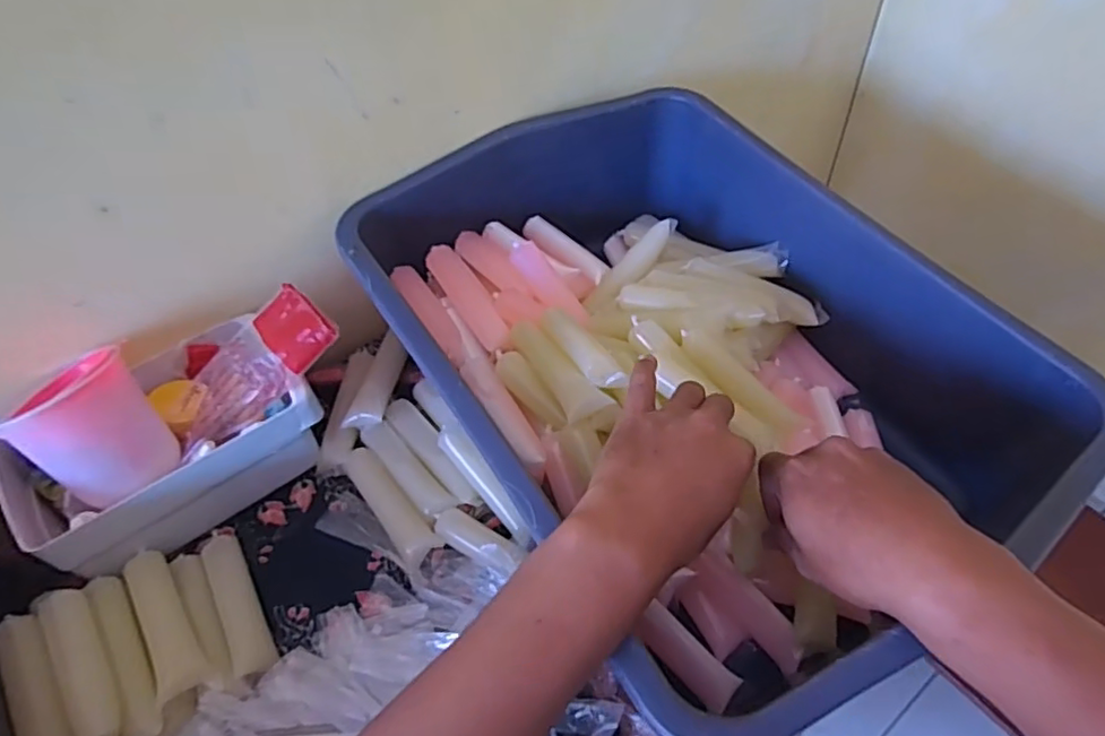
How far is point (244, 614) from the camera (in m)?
0.475
